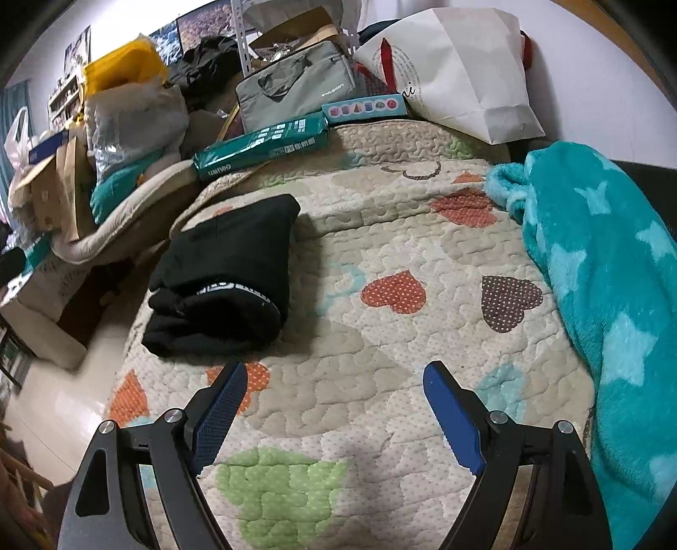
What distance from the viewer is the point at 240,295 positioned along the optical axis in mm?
191

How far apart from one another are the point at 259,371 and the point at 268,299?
0.064 metres

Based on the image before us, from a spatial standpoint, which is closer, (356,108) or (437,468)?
(437,468)

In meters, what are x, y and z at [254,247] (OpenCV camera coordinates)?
(-0.072, -0.040, 0.226)

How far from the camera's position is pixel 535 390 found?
15.1 centimetres

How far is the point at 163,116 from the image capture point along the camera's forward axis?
55.8 centimetres

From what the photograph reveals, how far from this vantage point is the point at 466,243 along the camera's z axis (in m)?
0.280

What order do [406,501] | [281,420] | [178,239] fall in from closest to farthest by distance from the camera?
[406,501] → [281,420] → [178,239]

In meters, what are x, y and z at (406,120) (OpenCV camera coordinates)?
(0.175, -0.410, 0.511)

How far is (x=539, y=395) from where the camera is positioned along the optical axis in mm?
147

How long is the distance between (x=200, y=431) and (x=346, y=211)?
1.026 ft

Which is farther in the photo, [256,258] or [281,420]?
[256,258]

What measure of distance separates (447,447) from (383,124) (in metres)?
0.621

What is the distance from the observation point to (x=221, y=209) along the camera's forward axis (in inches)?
18.53

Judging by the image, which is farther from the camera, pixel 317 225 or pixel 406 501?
pixel 317 225

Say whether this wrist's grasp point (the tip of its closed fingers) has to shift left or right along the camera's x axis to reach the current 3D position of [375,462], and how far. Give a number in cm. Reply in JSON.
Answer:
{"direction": "right", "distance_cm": 2.6}

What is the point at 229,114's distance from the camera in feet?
2.248

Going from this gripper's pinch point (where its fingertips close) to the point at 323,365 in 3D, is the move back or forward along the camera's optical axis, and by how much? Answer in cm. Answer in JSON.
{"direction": "forward", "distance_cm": 8.1}

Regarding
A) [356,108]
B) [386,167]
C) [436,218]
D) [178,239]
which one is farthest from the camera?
[356,108]

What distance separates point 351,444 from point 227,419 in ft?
0.343

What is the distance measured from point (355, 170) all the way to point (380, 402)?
0.441 metres

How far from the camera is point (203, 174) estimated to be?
51.5cm

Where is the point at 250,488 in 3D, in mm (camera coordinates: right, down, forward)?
(-59, 139, 136)

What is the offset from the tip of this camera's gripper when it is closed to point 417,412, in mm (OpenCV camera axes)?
(59, 51, 37)

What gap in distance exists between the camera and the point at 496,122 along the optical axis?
1.143 ft

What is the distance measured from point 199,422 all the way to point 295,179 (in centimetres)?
53.8

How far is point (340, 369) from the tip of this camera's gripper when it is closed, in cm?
8.0
